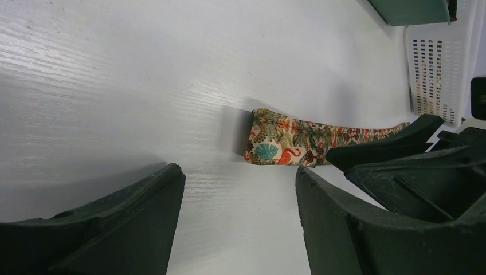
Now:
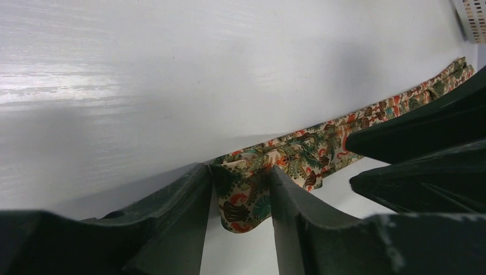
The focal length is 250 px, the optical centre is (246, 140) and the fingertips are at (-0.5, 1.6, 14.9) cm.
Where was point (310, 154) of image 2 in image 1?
[312, 137]
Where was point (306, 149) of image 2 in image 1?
[311, 131]
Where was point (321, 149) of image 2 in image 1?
[321, 142]
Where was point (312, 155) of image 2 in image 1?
[313, 138]
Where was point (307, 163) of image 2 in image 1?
[309, 142]
